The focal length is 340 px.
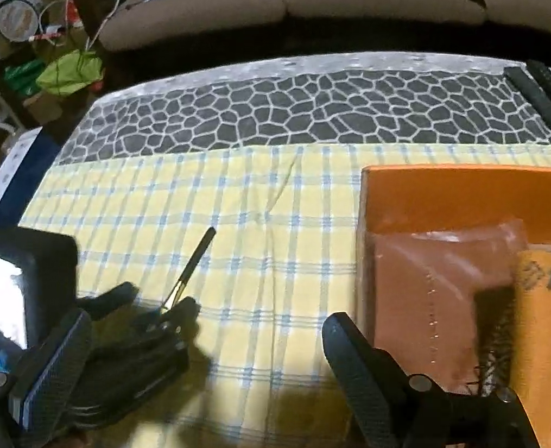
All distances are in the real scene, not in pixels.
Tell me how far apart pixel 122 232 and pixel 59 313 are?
21.5cm

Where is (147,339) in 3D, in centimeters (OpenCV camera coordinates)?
(-8.0, 7.5, 19.6)

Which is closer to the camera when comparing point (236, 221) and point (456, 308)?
point (456, 308)

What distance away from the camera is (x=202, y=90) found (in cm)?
46.4

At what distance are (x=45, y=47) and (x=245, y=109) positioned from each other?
1.107 metres

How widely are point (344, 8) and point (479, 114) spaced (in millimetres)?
578

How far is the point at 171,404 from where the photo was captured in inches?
8.85

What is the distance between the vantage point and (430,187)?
21.7 cm

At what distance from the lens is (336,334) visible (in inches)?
4.18

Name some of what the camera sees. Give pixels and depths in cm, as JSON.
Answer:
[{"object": "box", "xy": [482, 197], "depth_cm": 21.7}]

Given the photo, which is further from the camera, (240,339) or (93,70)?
(93,70)

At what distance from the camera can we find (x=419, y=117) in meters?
0.368

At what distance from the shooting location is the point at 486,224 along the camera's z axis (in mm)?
236

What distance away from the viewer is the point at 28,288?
0.121m

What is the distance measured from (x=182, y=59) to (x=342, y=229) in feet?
2.921

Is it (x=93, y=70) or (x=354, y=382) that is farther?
(x=93, y=70)

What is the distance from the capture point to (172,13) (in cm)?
79.6

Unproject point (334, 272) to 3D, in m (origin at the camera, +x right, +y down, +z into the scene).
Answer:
(0.051, 0.040, 0.278)
